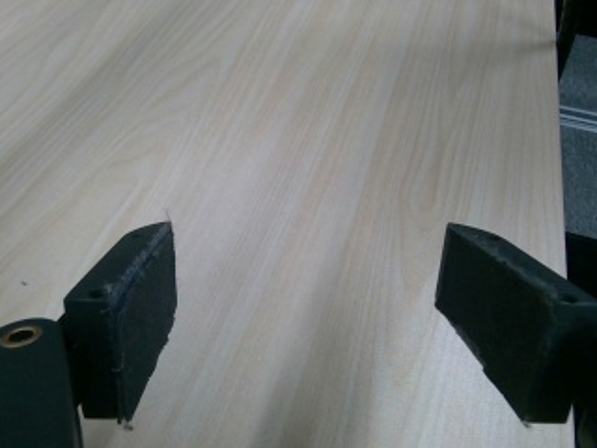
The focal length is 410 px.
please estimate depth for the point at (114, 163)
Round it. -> 9 inches
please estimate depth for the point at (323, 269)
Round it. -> 8 inches
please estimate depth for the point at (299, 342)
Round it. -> 7 inches
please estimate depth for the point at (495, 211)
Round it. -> 9 inches
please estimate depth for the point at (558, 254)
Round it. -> 8 inches
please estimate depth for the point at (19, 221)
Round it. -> 8 inches
